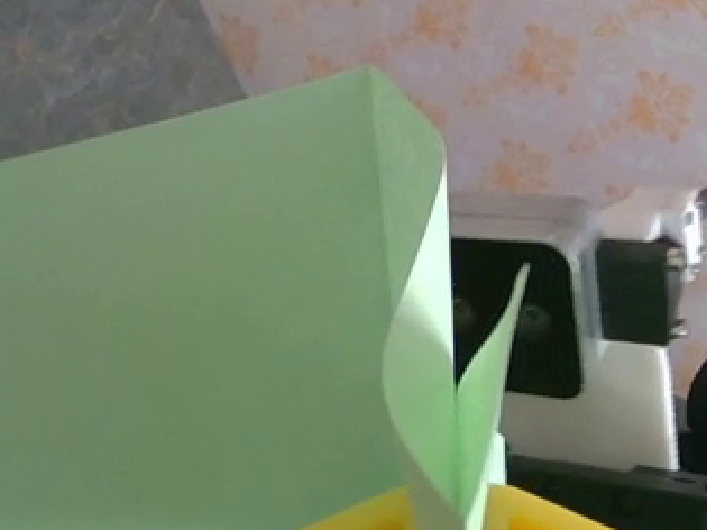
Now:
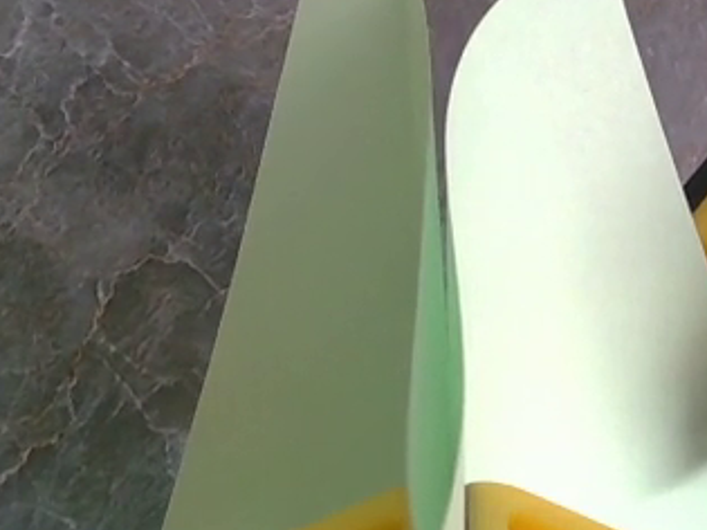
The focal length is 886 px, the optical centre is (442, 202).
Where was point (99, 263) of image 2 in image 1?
out of view
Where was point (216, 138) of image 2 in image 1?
out of view
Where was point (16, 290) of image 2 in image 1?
out of view
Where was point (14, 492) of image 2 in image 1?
out of view
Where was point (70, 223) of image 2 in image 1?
out of view
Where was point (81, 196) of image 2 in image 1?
out of view
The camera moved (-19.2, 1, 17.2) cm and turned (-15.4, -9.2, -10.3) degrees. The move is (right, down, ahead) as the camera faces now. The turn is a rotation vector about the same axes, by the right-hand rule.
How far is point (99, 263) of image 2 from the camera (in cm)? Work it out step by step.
Same point in image 1: out of view, so can't triangulate
Depth by eye ≈ 14.9 cm
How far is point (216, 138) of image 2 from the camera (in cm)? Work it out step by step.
Same point in image 1: out of view, so can't triangulate
Depth by eye ≈ 17.1 cm
